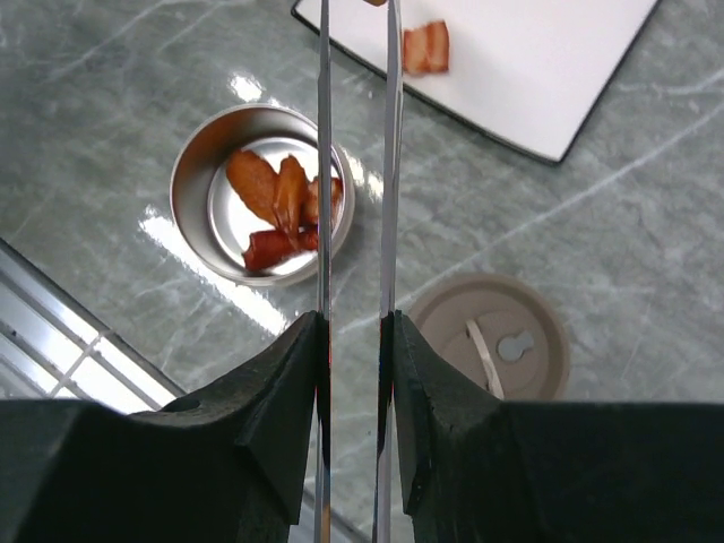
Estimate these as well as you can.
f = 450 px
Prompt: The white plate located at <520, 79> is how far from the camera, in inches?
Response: 12.0 in

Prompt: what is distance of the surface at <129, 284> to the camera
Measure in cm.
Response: 32.9 cm

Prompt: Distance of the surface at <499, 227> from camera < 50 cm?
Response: Yes

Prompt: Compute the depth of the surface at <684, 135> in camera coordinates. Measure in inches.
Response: 12.3 in

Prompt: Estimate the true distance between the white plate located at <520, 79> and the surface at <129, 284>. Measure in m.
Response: 0.318 m

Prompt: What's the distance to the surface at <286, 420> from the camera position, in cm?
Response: 9.2 cm

